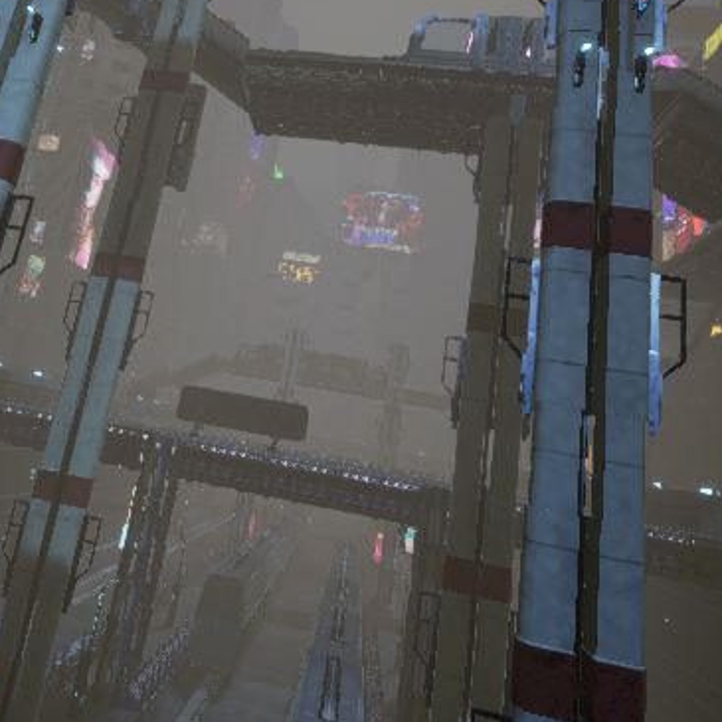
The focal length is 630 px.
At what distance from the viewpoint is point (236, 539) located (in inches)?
2476

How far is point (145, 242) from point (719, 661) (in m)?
31.3

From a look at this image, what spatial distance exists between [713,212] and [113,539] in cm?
5885

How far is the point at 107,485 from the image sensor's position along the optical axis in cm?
5983

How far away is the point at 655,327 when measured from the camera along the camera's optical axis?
575 inches

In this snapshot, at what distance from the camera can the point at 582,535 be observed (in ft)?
46.8

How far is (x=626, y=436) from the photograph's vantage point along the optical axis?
1407 centimetres

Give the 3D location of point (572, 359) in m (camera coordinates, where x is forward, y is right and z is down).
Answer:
(14.20, 4.28, -0.19)

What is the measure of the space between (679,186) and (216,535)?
6708cm

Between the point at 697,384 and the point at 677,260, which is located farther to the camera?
the point at 697,384

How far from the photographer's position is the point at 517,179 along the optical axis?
2569cm

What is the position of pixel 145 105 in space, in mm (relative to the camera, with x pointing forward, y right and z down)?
(26239, -9795, -11595)

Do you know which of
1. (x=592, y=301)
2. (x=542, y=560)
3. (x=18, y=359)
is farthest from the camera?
(x=18, y=359)

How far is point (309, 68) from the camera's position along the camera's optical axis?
28.1m

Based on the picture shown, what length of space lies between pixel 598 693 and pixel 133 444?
79.2 ft

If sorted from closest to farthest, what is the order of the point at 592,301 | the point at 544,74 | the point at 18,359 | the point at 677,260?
the point at 592,301 → the point at 544,74 → the point at 677,260 → the point at 18,359

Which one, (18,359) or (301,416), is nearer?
(301,416)

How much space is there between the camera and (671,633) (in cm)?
3772

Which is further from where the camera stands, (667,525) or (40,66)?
(667,525)

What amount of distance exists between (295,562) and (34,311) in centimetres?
4284

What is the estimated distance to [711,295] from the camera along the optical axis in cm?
4342

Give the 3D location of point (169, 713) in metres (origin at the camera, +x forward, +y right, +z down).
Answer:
(33.43, -9.75, 16.97)

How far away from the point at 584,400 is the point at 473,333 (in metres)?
11.0
